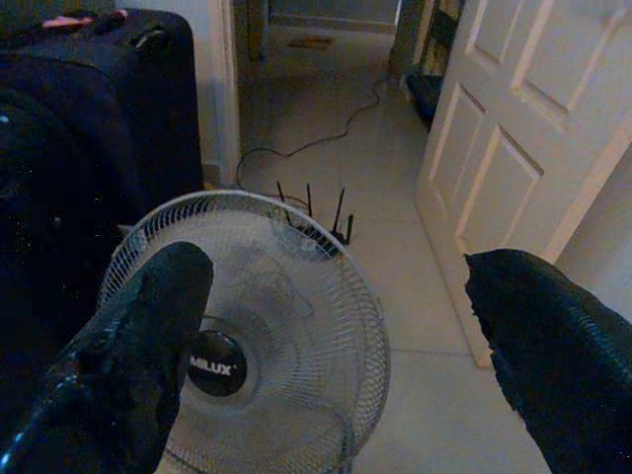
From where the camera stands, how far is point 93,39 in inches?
26.33

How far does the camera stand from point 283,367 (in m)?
0.53

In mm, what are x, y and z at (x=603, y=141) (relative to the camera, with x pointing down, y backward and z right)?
(-138, -601, 435)

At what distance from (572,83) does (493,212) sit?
0.979 ft

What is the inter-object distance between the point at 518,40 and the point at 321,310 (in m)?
0.70

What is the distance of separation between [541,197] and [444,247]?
400 millimetres

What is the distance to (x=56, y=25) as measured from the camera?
0.72 meters

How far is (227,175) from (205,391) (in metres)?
0.95

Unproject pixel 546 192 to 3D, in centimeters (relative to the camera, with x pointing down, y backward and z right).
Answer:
(-7.5, -72.1, 41.8)

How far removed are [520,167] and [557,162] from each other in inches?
3.94

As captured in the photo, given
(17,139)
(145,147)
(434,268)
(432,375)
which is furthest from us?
(434,268)

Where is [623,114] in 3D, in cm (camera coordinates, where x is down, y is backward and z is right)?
(-17.0, -57.0, 44.0)

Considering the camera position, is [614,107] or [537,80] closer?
[614,107]

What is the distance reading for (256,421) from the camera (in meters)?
0.54

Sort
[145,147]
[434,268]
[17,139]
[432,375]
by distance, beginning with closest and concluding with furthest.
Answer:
1. [17,139]
2. [145,147]
3. [432,375]
4. [434,268]

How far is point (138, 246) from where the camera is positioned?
579 millimetres

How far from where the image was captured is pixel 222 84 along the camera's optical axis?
1.19 metres

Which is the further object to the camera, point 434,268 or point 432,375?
point 434,268

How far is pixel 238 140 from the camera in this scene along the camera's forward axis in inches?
53.24

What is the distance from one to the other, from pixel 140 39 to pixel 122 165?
23.3cm

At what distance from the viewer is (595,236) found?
71.1 centimetres

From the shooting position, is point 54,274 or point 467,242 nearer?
point 54,274

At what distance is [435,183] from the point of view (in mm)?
1193
